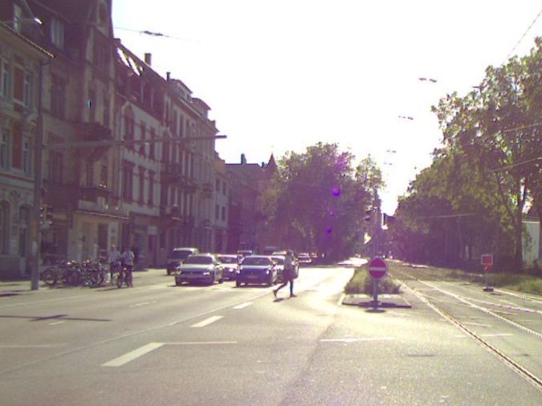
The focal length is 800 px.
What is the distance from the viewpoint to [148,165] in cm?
6363

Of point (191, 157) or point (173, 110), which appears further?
point (191, 157)

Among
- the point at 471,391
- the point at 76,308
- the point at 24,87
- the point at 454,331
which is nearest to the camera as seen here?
the point at 471,391

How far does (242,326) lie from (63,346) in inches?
175

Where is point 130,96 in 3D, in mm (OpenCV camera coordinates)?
(-9979, -7226, 58411)

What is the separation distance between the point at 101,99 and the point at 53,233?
9.01m

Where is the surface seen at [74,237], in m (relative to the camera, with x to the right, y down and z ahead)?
(-11.33, 1.94, 46.92)

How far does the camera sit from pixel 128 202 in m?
58.6

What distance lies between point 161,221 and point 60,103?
866 inches

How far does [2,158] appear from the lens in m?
39.4

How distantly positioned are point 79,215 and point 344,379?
39998 mm

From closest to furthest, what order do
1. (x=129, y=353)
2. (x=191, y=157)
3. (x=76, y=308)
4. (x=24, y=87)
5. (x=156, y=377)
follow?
(x=156, y=377), (x=129, y=353), (x=76, y=308), (x=24, y=87), (x=191, y=157)

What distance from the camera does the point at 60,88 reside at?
46324 mm

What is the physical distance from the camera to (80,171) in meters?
47.2

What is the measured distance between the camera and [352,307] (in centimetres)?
2095

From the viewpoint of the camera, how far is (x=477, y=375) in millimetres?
9438

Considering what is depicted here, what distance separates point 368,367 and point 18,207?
33.3 metres

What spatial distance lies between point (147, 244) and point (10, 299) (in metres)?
41.0

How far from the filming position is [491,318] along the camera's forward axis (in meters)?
18.3

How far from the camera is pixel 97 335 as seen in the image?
1324 centimetres

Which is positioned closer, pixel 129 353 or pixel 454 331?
pixel 129 353

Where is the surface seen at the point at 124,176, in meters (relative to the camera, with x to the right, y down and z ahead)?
(-10.46, -1.73, 58.12)

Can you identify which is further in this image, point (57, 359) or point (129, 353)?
point (129, 353)
